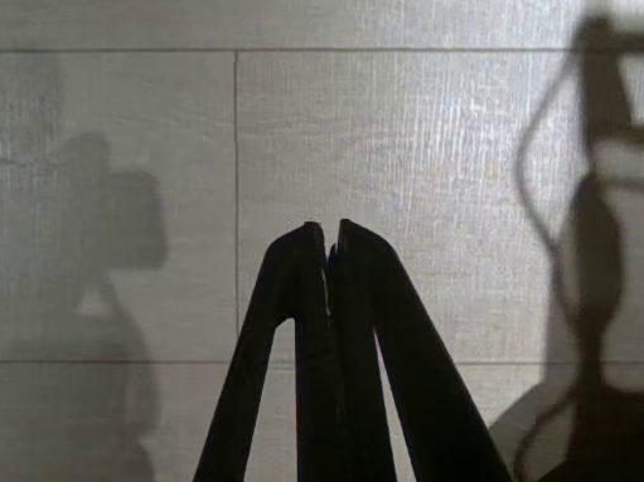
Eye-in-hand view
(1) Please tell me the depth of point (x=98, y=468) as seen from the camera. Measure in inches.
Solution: 21.1 in
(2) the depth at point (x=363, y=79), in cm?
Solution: 51.1 cm
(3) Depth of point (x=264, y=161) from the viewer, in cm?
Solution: 51.5 cm
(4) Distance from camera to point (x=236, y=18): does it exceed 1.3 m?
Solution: No
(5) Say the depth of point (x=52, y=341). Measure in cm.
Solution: 52.2 cm
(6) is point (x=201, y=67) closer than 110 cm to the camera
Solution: Yes
